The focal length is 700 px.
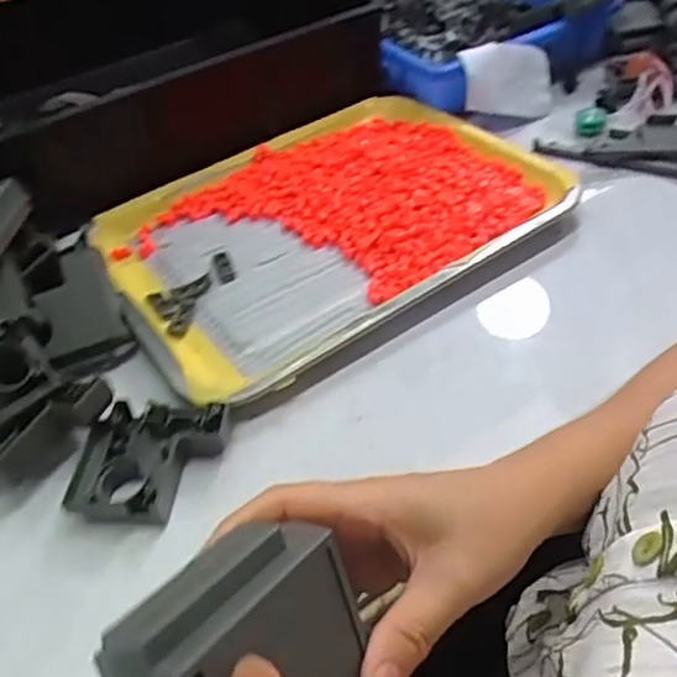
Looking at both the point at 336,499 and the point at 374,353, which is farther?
the point at 374,353

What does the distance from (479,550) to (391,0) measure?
70.4 cm

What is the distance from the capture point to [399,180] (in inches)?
22.50

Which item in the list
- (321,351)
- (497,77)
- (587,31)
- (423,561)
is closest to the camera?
(423,561)

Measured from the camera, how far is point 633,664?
0.674ft

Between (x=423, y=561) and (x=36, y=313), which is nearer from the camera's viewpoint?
(x=423, y=561)

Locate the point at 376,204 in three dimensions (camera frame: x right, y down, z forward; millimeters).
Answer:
(30, -108, 558)

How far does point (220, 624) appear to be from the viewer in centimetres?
20.0

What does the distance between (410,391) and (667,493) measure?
0.224 meters

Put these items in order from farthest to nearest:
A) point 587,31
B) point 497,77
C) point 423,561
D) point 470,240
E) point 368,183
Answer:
point 587,31, point 497,77, point 368,183, point 470,240, point 423,561

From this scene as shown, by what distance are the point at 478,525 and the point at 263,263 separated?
329mm

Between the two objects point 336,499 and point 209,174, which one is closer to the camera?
point 336,499

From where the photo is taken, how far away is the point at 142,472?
0.413 metres

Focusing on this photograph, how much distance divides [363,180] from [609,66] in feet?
1.077

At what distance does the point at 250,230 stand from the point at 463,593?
394mm

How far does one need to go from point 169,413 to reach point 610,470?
255 mm

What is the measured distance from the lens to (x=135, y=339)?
1.604 ft

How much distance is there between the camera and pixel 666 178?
22.33 inches

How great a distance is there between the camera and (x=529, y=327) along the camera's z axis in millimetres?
523

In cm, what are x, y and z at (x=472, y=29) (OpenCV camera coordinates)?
(15.5, -35.8, 80.4)

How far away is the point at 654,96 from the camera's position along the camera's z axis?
0.652m

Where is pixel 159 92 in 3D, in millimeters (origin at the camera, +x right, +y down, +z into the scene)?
(-161, -222, 626)

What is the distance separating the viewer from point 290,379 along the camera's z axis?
443mm
